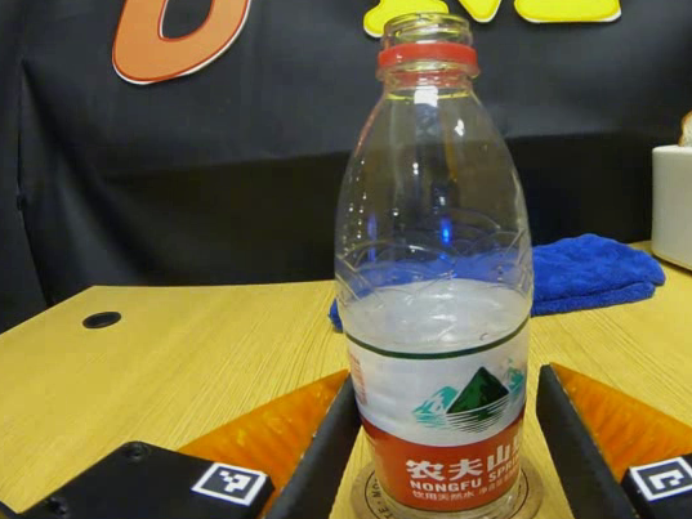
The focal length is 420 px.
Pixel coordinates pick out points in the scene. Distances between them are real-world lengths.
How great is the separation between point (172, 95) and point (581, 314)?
1.860 feet

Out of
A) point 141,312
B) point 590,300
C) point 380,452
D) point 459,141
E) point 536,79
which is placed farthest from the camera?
point 141,312

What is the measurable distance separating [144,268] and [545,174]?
589 mm

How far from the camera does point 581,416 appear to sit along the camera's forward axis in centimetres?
10.0

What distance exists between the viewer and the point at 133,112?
19.58 inches

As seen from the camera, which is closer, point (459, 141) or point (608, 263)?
point (459, 141)

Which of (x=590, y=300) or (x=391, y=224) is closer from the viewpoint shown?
(x=391, y=224)

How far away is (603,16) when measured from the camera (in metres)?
0.34

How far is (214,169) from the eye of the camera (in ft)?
1.62

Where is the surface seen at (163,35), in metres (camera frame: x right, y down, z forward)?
(-0.297, -0.343, 0.472)

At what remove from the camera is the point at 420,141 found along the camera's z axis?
9.5cm

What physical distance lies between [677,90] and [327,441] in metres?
0.56

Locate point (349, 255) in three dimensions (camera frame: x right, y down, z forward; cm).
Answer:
(0.1, -0.1, 10.8)

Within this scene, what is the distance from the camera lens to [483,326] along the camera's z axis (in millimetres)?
96

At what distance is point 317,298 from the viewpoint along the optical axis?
45.5cm

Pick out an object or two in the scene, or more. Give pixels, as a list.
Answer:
- clear water bottle (432,301)

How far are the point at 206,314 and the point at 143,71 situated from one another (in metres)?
0.39

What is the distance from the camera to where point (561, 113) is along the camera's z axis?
392mm
